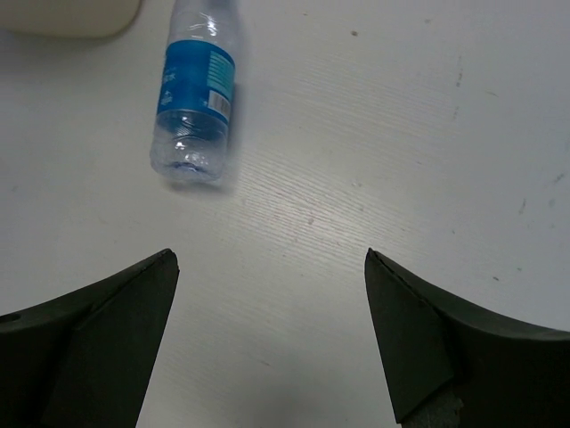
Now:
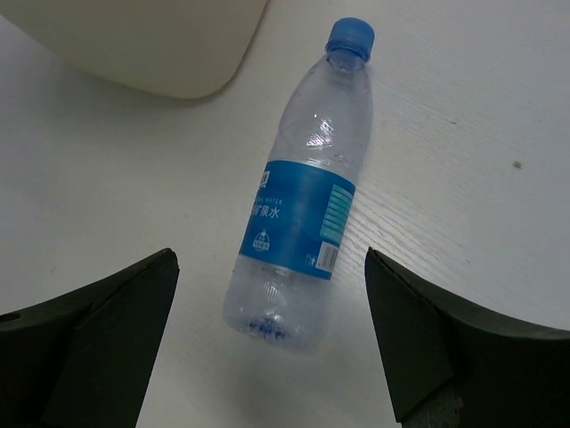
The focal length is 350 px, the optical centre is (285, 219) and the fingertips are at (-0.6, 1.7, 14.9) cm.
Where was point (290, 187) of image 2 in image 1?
[181, 56]
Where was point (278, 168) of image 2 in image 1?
[172, 47]
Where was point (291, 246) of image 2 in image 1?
[187, 94]
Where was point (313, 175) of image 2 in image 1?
[196, 45]
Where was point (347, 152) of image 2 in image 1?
[219, 29]
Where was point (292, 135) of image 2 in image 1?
[179, 23]
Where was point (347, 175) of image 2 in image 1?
[222, 45]
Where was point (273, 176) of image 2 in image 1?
[169, 54]
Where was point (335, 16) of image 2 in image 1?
out of view
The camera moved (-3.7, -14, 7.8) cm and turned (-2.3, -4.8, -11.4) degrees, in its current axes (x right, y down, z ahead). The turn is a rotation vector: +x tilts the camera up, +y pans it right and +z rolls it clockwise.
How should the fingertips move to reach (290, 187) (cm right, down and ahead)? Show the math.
In image 1: (181, 56)
Lens distortion: small
Corrected for the turn = (181, 56) rotated by (2.3, 4.8, 11.4) degrees = (246, 27)
Shift in y = 27 - 187 = -160 px
Pixels from centre = 27 - 219 = -192 px
Depth = (focal length * move down - pixels from centre * move ahead) / shift = (350 * (-14) - (-192) * 7.8) / (-160) = (-4900 - (-1497.6)) / (-160) = -3402.4 / (-160) = 21.3 cm
Right of the camera = (x - centre x) * depth / focal length = (290 - 285) * 21.3 / 350 = 0.3 cm
Down from the camera = (y - centre y) * depth / focal length = (187 - 219) * 21.3 / 350 = -1.9 cm
Offset = (right, down, depth) - fingertips = (0.3, -1.9, 21.3) - (-0.6, 1.7, 14.9) = (0.9, -3.6, 6.4) cm
Between the fingers? no
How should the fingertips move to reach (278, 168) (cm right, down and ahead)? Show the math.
In image 1: (172, 47)
Lens distortion: small
Corrected for the turn = (172, 47) rotated by (2.3, 4.8, 11.4) degrees = (239, 17)
Shift in y = 17 - 168 = -151 px
Pixels from centre = 17 - 219 = -202 px
Depth = (focal length * move down - pixels from centre * move ahead) / shift = (350 * (-14) - (-202) * 7.8) / (-151) = (-4900 - (-1575.6)) / (-151) = -3324.4 / (-151) = 22.0 cm
Right of the camera = (x - centre x) * depth / focal length = (278 - 285) * 22.0 / 350 = -0.4 cm
Down from the camera = (y - centre y) * depth / focal length = (168 - 219) * 22.0 / 350 = -3.2 cm
Offset = (right, down, depth) - fingertips = (-0.4, -3.2, 22.0) - (-0.6, 1.7, 14.9) = (0.2, -4.9, 7.1) cm
Between the fingers? no
